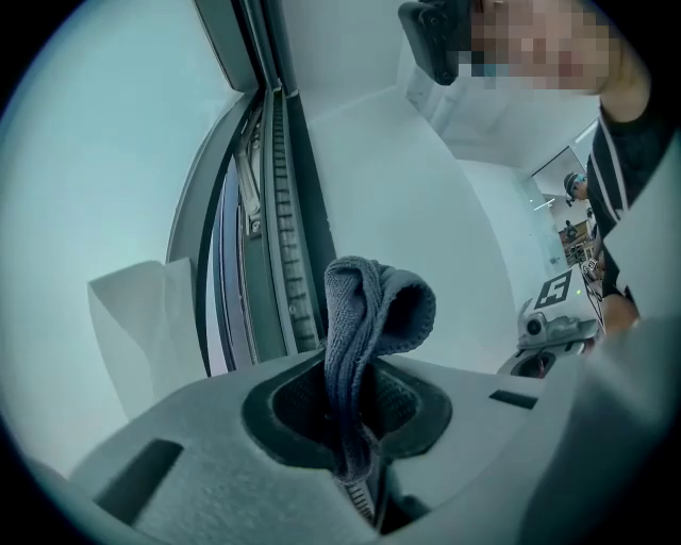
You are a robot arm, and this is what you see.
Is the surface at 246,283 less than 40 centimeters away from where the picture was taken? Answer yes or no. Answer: Yes
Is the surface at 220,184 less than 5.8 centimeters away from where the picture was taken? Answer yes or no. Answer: No
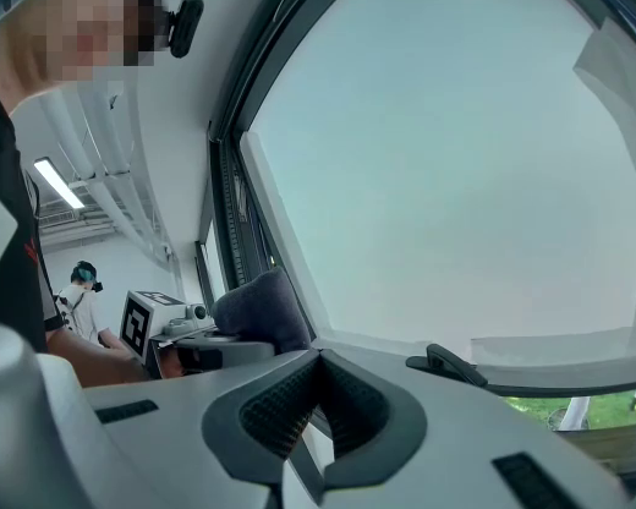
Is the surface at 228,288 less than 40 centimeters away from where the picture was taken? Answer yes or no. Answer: No
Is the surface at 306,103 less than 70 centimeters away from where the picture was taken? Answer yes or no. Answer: Yes
